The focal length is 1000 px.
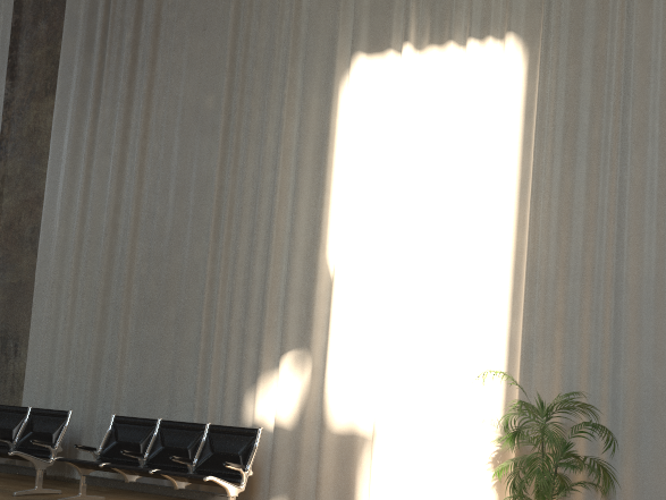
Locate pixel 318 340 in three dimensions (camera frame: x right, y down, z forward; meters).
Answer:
(-0.14, 0.86, 9.45)

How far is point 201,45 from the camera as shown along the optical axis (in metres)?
10.9

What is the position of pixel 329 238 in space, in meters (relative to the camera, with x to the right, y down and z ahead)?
(-0.03, -0.10, 9.61)

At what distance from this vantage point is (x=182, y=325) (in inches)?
410

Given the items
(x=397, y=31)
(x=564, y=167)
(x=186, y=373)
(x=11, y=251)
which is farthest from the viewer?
(x=11, y=251)

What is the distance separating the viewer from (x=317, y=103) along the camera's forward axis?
994 centimetres

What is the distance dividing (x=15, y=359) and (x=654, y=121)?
309 inches

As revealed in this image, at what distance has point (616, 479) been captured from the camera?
7.65 m

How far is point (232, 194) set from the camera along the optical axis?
10.3m

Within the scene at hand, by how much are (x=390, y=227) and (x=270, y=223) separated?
1.43m

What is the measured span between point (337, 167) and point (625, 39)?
116 inches

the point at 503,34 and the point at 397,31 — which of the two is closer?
the point at 503,34

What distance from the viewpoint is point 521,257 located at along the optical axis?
845 centimetres

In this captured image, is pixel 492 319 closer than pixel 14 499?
Yes

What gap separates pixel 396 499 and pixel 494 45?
412 centimetres

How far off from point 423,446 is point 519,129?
2878 millimetres

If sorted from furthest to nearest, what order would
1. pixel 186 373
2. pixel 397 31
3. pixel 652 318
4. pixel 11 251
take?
pixel 11 251 > pixel 186 373 > pixel 397 31 > pixel 652 318

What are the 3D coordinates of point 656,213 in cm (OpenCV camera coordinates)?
(258, -29, 785)

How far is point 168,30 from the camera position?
11.2 metres

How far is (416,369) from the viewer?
8.80 meters

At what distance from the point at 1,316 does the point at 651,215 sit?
26.0ft

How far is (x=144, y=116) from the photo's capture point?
1117 cm
